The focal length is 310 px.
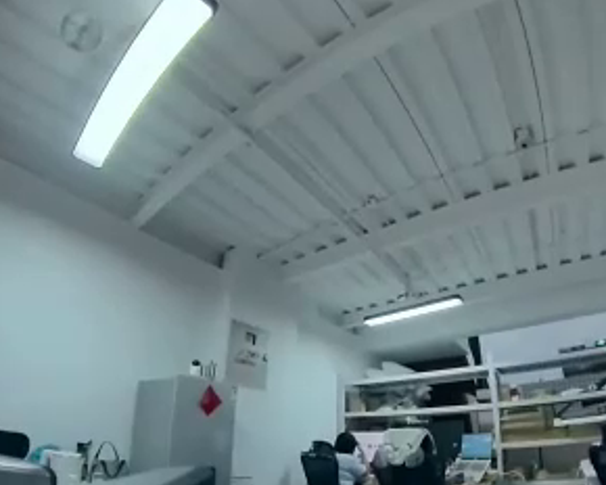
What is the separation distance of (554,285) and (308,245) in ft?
10.17

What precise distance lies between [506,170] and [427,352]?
3.45m

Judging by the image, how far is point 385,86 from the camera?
6.471ft

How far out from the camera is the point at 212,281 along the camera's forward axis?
11.274ft

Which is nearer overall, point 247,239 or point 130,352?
point 130,352

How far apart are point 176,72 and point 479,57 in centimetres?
184.3

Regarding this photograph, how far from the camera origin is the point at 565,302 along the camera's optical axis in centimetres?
314.0

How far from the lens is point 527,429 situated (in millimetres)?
2440

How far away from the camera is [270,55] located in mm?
1868

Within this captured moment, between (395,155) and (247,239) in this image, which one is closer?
(395,155)

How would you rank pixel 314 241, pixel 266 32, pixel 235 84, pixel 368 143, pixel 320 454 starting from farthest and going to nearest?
pixel 314 241 → pixel 320 454 → pixel 368 143 → pixel 235 84 → pixel 266 32

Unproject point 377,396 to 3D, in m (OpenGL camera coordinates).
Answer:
(1.102, -2.318, -4.288)

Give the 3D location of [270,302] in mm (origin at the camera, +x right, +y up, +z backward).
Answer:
(-392, -691, -3695)

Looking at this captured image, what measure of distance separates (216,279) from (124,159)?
1533mm

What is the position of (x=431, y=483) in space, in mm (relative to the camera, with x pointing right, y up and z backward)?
(877, -1674, -1658)

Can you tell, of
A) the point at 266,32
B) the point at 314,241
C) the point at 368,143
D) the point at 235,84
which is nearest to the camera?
the point at 266,32

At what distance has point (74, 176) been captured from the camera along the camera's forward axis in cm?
262.1

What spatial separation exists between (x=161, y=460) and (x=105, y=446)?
62.4 centimetres

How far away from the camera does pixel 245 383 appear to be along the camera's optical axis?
2.99m

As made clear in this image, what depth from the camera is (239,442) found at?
2.64 metres

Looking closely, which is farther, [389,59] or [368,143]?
[368,143]

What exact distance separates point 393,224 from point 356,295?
5.385 ft

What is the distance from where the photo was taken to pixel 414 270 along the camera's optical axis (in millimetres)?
3740
